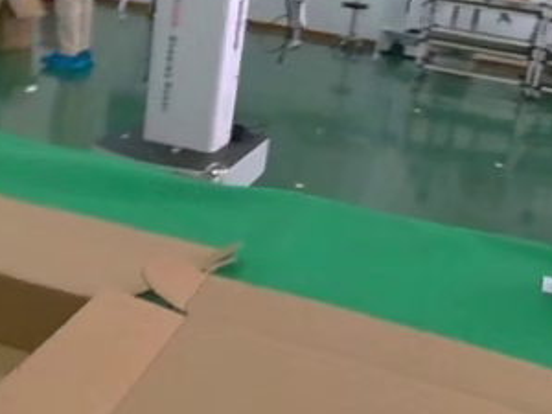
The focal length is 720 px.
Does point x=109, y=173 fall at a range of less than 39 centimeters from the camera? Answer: No
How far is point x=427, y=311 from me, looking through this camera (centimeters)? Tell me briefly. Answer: Along the camera's viewing axis, point x=427, y=311 is 61.2 centimeters out.
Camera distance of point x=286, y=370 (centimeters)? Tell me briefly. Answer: The camera sees point x=286, y=370 at a depth of 40.4 centimeters.
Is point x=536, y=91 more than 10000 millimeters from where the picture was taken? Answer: No
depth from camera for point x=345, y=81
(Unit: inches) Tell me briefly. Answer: Along the camera's viewing axis, point x=345, y=81 is 219.7 inches out.
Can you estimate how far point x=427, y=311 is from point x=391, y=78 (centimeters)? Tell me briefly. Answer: Straight-line distance, point x=391, y=78 to point x=427, y=311: 544.4 centimeters.
